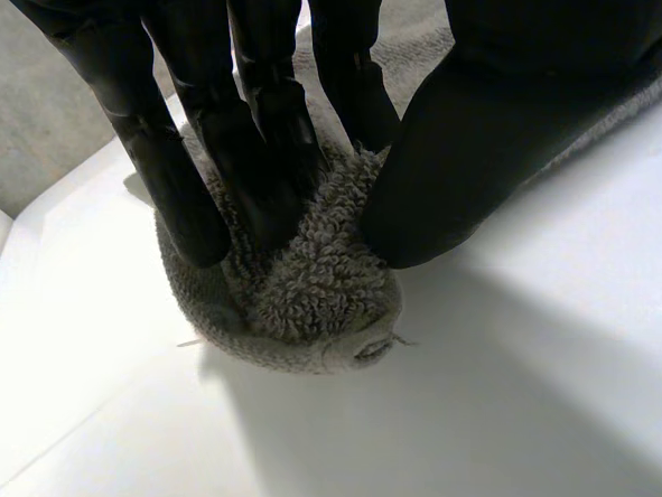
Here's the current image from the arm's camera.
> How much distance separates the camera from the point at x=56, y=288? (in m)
~0.324m.
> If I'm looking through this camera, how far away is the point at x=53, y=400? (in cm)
~22.3cm.
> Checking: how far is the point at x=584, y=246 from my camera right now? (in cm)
~15.8cm.
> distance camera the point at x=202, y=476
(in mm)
~155mm.
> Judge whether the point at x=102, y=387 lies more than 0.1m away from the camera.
Yes.
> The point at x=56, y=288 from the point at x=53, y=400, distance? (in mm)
~127mm.
